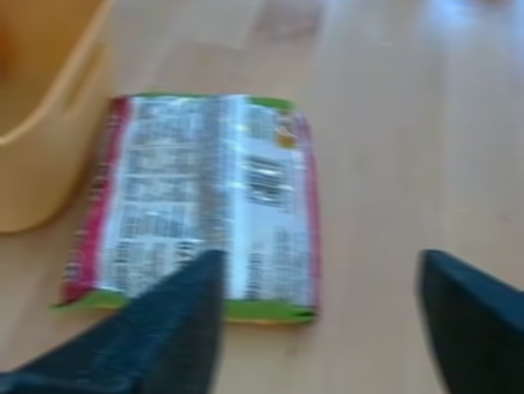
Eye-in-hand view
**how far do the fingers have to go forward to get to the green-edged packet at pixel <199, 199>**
5.0 inches

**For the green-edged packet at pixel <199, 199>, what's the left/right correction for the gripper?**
1.8 inches to the left

